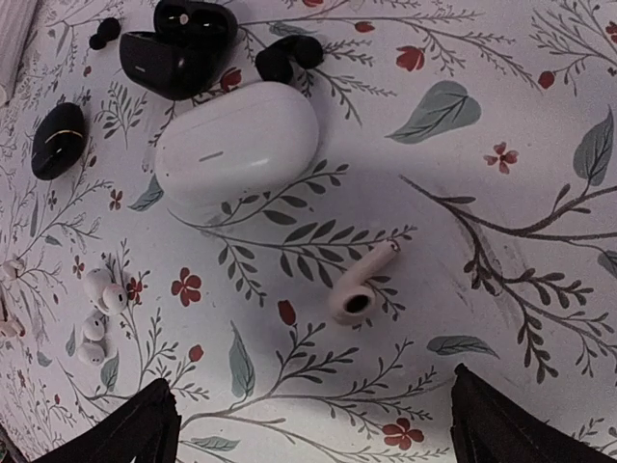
Comparing distances from the fingertips to the black earhook at [273, 65] and to the white charging case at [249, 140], the shorter one belongs to the white charging case.
